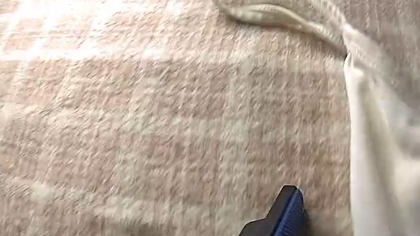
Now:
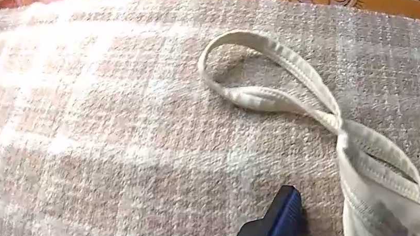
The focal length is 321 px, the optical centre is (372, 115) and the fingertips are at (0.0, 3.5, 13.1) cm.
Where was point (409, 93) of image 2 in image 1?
[388, 20]
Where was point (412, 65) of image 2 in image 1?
[392, 0]
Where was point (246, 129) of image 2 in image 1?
[248, 37]
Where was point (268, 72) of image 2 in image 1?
out of view
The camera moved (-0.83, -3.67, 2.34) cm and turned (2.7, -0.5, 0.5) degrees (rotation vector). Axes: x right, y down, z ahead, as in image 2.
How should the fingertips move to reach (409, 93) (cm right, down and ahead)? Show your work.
In image 1: (388, 20)
Lens distortion: small
Corrected for the turn = (388, 20) rotated by (-2.7, 0.5, -0.5) degrees = (390, 36)
Disparity in y = 36 - 93 = -57 px
Pixels from centre = 36 - 115 = -79 px
Depth = (focal length · move down - pixels from centre · move ahead) / disparity = (321 · (-3.67) - (-79) · 2.34) / (-57) = (-1178.07 - (-184.86)) / (-57) = -993.21 / (-57) = 17.4 cm
Right of the camera = (x - centre x) · depth / focal length = (409 - 372) · 17.4 / 321 = 2.0 cm
Down from the camera = (y - centre y) · depth / focal length = (93 - 115) · 17.4 / 321 = -1.2 cm
From the fingertips = (right, down, depth) - fingertips = (2.0, -1.2, 17.4) - (0.0, 3.5, 13.1) = (2.0, -4.7, 4.3) cm
If I closed now, would that point be between the fingertips? no
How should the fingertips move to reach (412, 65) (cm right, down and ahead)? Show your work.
In image 1: (392, 0)
Lens distortion: too large to triangulate
Estimated depth ≈ 17.8 cm
Right of the camera = (x - centre x) · depth / focal length = (412 - 372) · 17.8 / 321 = 2.2 cm
Down from the camera = (y - centre y) · depth / focal length = (65 - 115) · 17.8 / 321 = -2.8 cm
From the fingertips = (right, down, depth) - fingertips = (2.2, -2.8, 17.8) - (0.0, 3.5, 13.1) = (2.2, -6.3, 4.7) cm
If I closed now, would that point be between the fingertips? no
